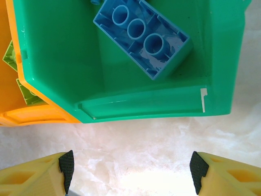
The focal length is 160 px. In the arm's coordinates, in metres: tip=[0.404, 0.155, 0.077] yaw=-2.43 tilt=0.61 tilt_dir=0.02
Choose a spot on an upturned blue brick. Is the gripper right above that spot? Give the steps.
Upturned blue brick: pixel (142, 38)
Spot straight below the gripper: (164, 132)
Offset right in the image ≈ 0.000 m
Offset up in the image ≈ 0.073 m
Image right, in the arm's axes = (cos(yaw), sin(yaw)) = (cos(-2.43), sin(-2.43)) = (-0.757, -0.653)
Image up, in the arm's axes = (-sin(yaw), cos(yaw)) = (0.653, -0.757)
Move = offset right * image right + offset up * image up = 0.000 * (-0.757, -0.653) + 0.073 * (0.653, -0.757) = (0.048, -0.055) m
New position = tip + move = (0.404, 0.155) + (0.048, -0.055) = (0.452, 0.100) m
Distance to move = sqrt(0.048^2 + (-0.055)^2) = 0.073 m
Lined up (within 0.02 m)? 0.073 >= 0.02, so no
